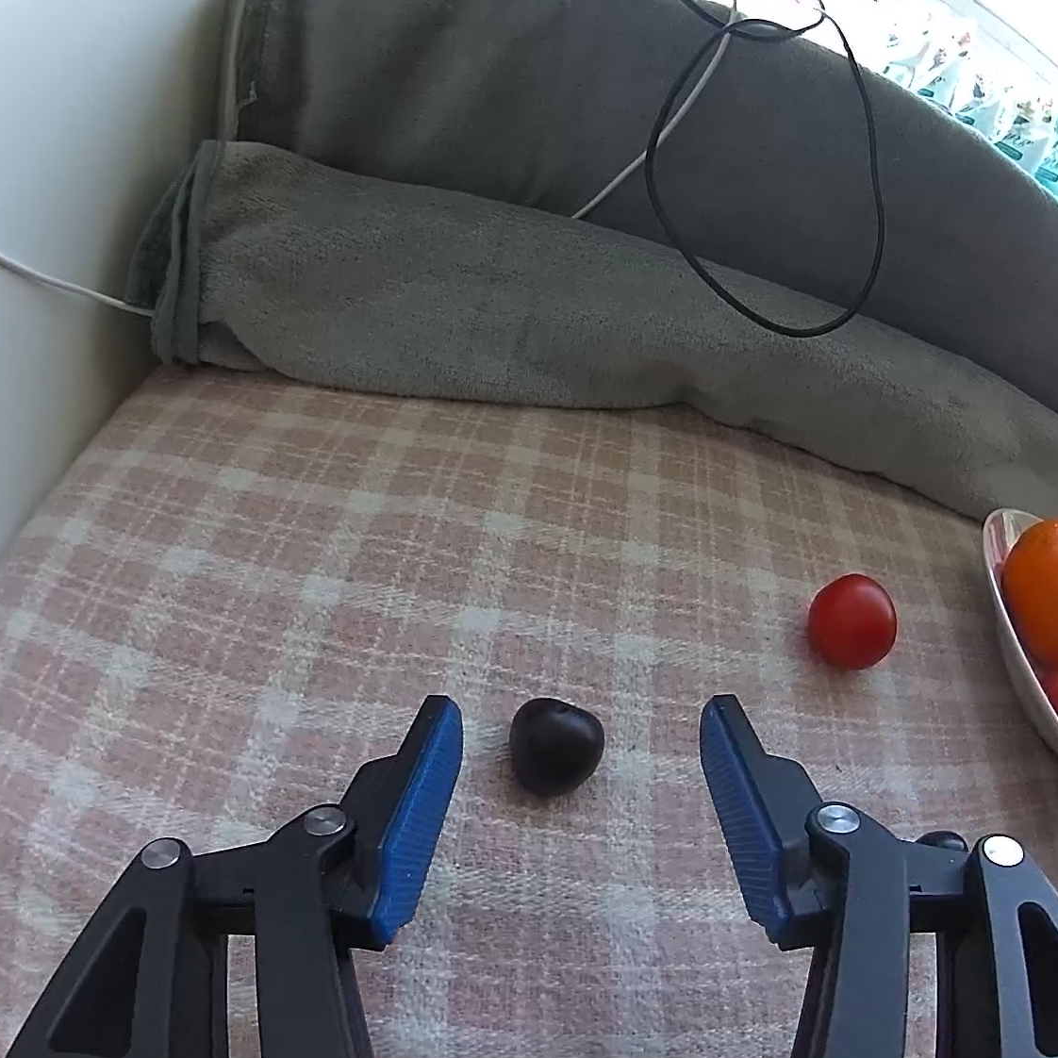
With the dark fruit at (553, 738) as the reference, the red tomato at (852, 619) lies to the right in the picture.
Since the red tomato at (852, 619) won't move, the checked pink cloth at (234, 602) must go to the right in the image to meet it.
